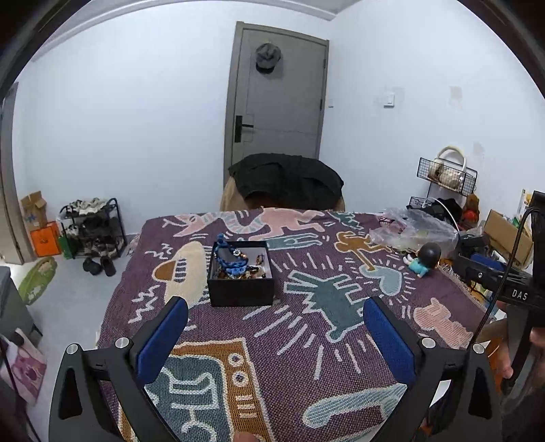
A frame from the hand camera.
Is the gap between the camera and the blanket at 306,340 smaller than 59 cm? Yep
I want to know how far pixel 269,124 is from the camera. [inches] 64.8 in
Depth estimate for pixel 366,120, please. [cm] 121.0 cm
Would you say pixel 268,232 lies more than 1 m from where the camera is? Nope
